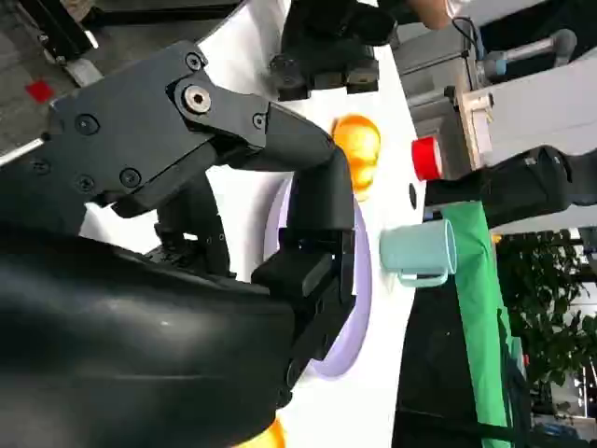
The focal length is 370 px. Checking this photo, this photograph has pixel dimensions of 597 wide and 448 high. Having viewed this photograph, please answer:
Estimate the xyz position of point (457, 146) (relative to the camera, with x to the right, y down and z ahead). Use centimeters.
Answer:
(78.4, -40.3, 179.9)

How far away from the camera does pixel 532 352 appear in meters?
3.325

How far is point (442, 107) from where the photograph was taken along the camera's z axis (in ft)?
5.875

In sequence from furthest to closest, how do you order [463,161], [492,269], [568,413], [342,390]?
[568,413] → [463,161] → [492,269] → [342,390]

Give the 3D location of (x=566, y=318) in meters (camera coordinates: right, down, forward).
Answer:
(2.443, 0.833, 3.301)

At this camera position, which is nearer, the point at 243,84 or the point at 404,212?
the point at 243,84

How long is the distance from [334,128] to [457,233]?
78.3 cm

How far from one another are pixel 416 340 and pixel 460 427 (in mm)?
220

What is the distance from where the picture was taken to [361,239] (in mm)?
420

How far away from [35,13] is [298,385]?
0.974 m

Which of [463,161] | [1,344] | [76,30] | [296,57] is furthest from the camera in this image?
[463,161]

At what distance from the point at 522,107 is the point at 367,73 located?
1839 mm

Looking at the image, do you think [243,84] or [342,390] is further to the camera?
[342,390]

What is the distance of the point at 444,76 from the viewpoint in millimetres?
2014

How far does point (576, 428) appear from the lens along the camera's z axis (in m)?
4.580

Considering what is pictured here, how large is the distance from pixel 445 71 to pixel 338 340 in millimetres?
2061

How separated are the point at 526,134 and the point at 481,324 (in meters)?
1.319

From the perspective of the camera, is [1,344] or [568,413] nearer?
[1,344]

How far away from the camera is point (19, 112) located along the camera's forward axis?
33.11 inches

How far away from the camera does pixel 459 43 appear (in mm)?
2003

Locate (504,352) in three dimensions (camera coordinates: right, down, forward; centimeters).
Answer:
(58.9, 35.9, 104.1)

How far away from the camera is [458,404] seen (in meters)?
0.785

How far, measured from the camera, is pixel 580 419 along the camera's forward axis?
14.899 feet
